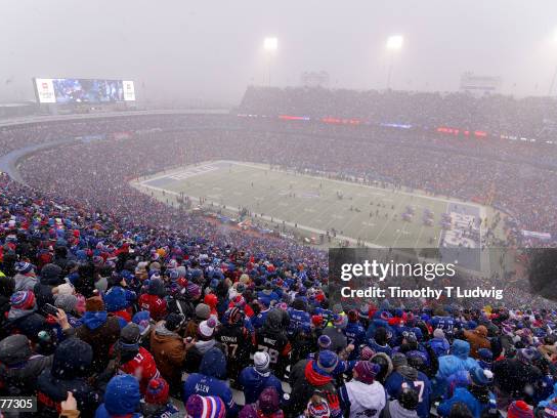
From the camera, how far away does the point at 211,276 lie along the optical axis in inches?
390

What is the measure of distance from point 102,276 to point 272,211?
3291 centimetres

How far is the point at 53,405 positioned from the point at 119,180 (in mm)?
47536

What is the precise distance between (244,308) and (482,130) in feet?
230

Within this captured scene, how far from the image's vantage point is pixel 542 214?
4075cm

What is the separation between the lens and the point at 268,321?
589 cm

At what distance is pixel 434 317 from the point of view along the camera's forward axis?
30.9ft

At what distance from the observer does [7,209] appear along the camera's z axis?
45.9 ft

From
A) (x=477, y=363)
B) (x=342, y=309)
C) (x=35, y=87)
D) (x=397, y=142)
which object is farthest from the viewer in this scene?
(x=397, y=142)

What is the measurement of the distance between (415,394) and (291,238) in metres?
30.0

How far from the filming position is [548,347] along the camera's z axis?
795 centimetres

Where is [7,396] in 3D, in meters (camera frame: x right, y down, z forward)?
(-2.95, 2.05, 3.94)

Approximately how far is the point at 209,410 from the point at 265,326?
7.58ft

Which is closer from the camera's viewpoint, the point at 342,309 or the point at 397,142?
the point at 342,309

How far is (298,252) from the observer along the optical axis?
1135 inches

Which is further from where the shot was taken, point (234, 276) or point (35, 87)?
point (35, 87)

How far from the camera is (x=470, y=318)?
10.6 m

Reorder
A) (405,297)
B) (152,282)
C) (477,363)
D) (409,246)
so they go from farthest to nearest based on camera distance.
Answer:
(409,246) → (405,297) → (152,282) → (477,363)

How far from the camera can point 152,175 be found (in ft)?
173

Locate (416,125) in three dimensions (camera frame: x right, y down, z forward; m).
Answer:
(26.48, -16.04, 70.84)

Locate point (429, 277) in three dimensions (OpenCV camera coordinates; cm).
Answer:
(839, 379, 2047)

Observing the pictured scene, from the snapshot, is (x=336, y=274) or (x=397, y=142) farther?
(x=397, y=142)

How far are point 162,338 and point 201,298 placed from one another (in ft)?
9.47
